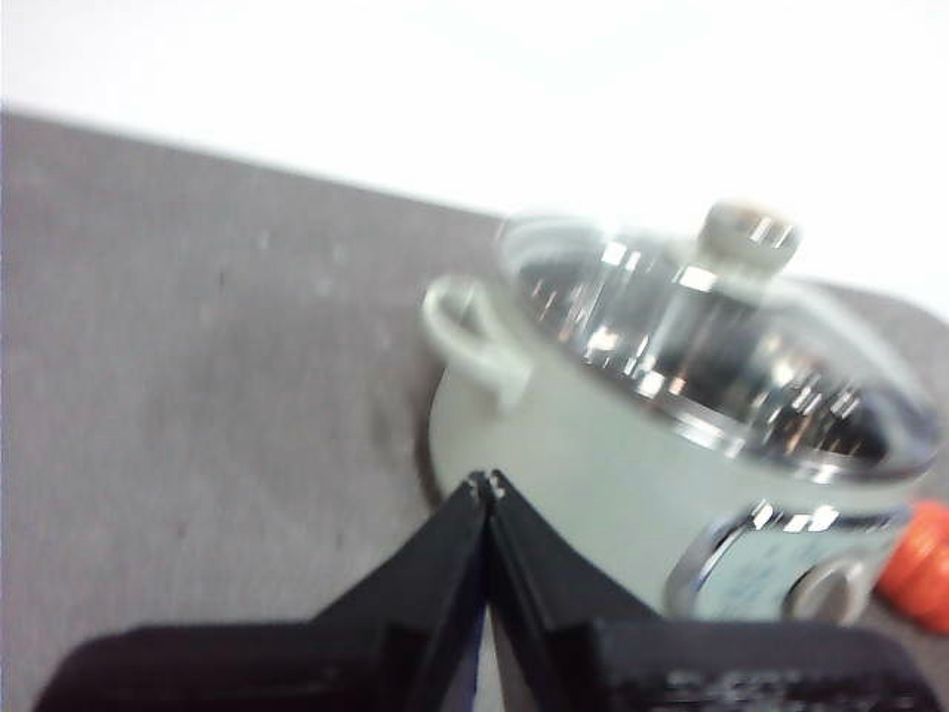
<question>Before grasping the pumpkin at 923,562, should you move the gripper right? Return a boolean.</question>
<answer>true</answer>
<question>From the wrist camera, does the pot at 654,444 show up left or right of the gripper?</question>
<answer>right</answer>
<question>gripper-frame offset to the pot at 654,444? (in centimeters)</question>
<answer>6.5 centimetres right; 5.1 centimetres down; 11.7 centimetres forward</answer>
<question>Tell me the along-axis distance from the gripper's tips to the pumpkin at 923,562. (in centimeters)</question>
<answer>22.1 centimetres</answer>
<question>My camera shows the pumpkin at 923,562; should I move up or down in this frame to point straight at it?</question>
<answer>down</answer>
